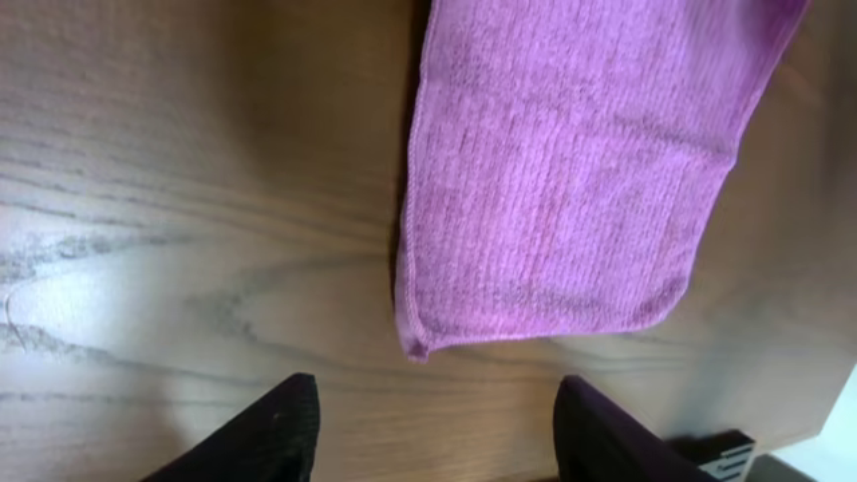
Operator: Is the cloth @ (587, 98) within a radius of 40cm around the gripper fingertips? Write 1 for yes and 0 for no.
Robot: 1
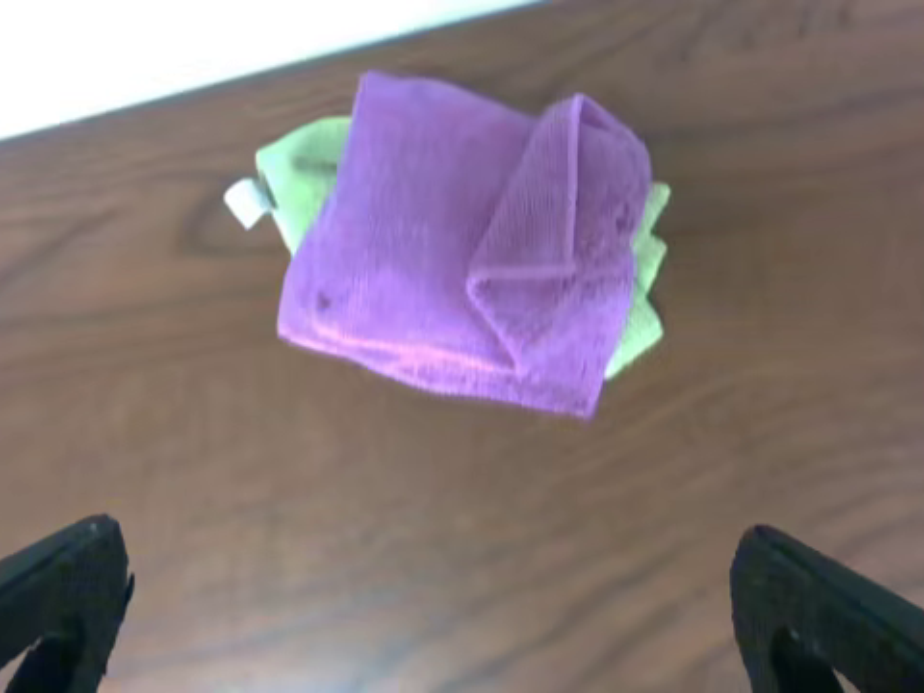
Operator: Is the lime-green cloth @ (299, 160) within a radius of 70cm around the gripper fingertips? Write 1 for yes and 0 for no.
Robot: 1
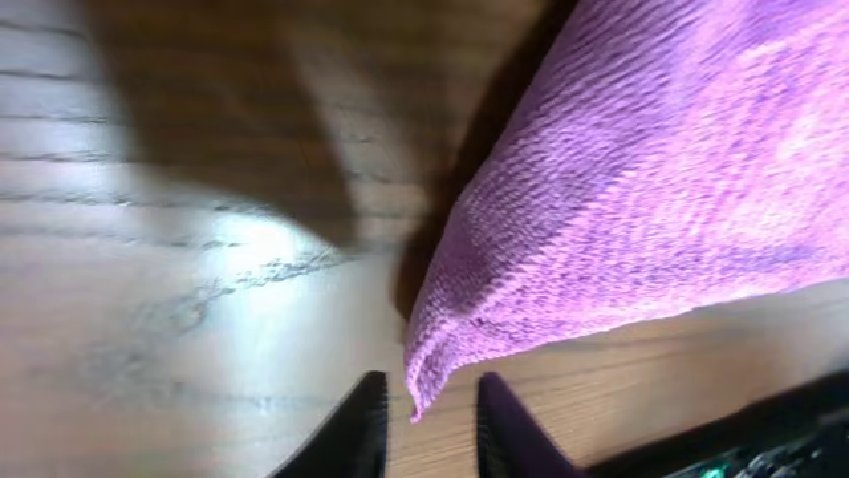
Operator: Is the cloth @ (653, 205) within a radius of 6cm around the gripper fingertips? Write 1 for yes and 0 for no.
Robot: 0
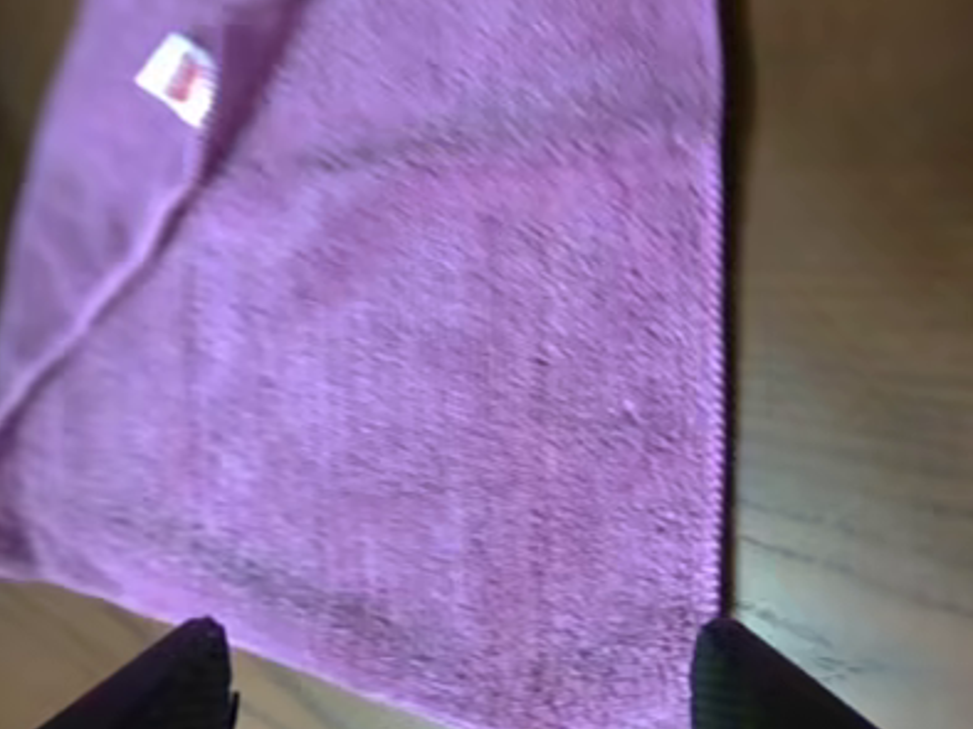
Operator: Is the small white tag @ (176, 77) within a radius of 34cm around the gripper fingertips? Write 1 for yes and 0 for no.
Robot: 1
